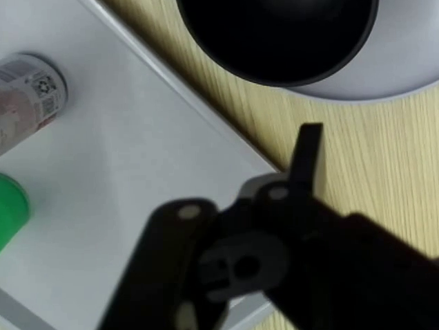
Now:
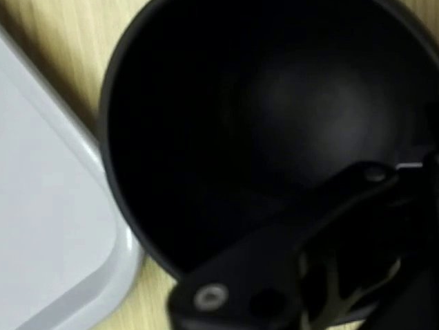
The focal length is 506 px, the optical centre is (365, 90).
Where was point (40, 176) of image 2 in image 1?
hidden
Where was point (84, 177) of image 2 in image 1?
hidden
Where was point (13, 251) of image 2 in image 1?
hidden
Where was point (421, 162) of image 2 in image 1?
on the gripper
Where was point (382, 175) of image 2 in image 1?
on the gripper
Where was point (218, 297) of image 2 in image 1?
on the gripper
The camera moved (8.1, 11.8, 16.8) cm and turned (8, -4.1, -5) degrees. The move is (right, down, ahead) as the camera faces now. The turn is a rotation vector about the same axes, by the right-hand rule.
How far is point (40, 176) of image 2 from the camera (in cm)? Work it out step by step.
Match in image 1: hidden, so can't triangulate
Estimated depth ≈ 24.5 cm
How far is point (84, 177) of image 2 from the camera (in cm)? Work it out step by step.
Match in image 1: hidden, so can't triangulate
Estimated depth ≈ 24.1 cm
